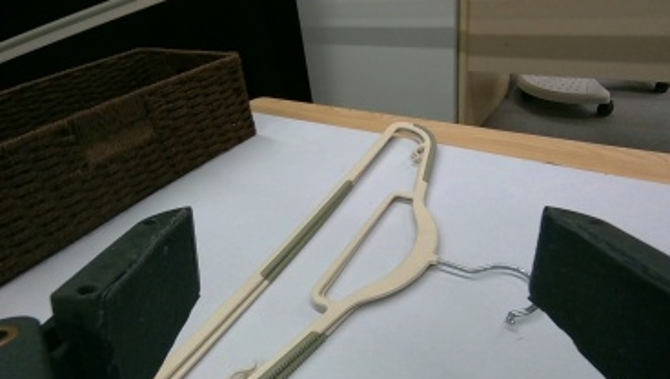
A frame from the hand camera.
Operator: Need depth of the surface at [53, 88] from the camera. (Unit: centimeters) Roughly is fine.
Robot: 59
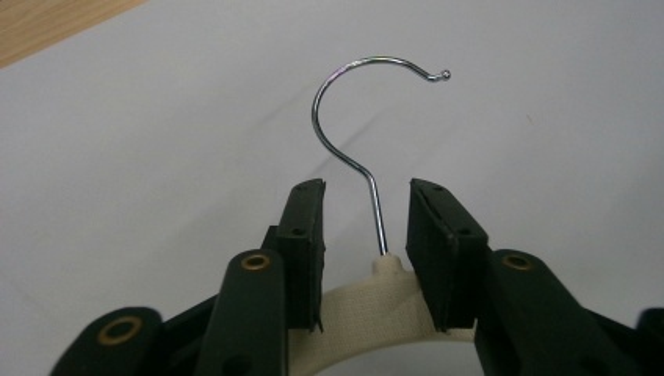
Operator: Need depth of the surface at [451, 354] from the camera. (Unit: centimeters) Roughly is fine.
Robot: 13
